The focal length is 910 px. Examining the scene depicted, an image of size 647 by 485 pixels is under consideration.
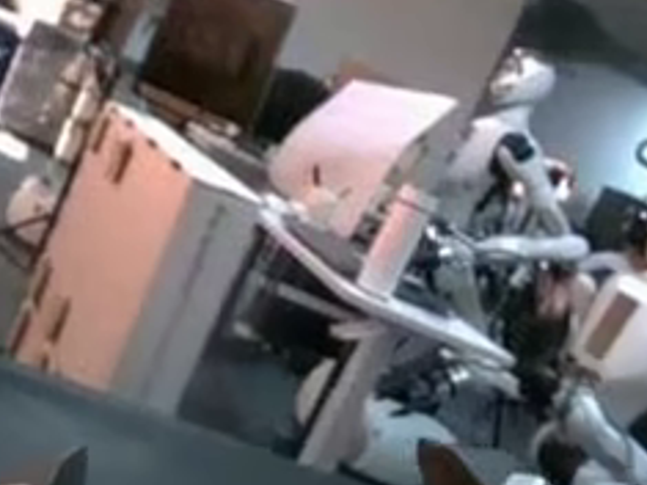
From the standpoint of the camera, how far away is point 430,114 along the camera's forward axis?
8.576 feet

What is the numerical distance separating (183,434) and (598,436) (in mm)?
1376

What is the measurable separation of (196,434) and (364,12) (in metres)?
7.353

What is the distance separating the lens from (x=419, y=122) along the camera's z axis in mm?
2619

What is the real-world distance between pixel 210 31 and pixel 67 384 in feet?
5.834

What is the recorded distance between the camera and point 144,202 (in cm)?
138.4

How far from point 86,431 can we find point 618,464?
5.026 feet

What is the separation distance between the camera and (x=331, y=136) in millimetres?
2954

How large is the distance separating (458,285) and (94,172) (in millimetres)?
1523

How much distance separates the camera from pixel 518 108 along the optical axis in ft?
10.354

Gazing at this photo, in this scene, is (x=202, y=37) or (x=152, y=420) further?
(x=202, y=37)

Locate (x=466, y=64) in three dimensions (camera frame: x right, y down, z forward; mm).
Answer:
(1196, -1519, 7941)

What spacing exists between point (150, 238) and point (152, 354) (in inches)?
6.58

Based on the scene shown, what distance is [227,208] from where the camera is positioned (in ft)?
4.143

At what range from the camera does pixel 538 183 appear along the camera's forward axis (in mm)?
2957

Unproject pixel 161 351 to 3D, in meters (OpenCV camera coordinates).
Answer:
(-0.236, 0.156, 1.281)

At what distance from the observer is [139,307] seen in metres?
1.258

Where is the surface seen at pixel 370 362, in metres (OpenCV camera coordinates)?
(0.079, 0.215, 1.646)

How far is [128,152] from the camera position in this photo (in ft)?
5.077
